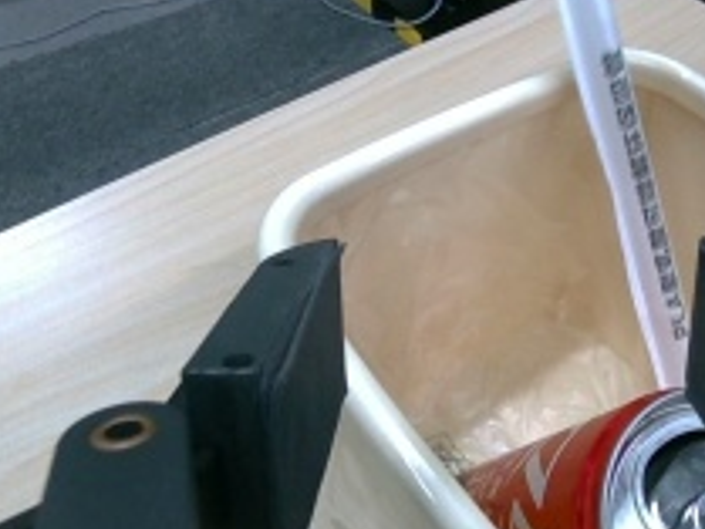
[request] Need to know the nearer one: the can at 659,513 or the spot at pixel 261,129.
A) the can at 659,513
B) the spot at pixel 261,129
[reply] A) the can at 659,513
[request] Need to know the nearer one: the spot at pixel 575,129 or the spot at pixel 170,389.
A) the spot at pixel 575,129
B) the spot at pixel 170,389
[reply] A) the spot at pixel 575,129
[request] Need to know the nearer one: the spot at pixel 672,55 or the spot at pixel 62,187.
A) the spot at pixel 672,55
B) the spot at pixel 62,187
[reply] A) the spot at pixel 672,55
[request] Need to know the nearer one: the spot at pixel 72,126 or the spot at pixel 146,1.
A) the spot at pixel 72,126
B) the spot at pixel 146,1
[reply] A) the spot at pixel 72,126
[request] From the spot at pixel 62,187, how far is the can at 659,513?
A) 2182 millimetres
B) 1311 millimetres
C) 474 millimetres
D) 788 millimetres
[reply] B) 1311 millimetres
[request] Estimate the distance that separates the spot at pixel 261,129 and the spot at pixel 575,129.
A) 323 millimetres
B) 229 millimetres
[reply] B) 229 millimetres
